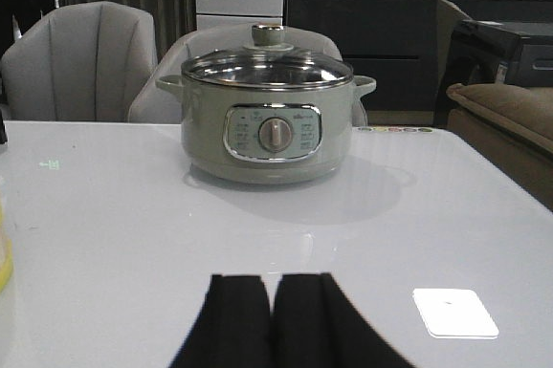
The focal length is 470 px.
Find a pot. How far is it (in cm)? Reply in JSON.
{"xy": [266, 104], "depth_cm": 55.9}
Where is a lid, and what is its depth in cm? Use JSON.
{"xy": [313, 71], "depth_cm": 61.9}
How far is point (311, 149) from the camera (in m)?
0.588
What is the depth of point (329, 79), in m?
0.614
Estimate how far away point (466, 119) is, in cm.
162.5
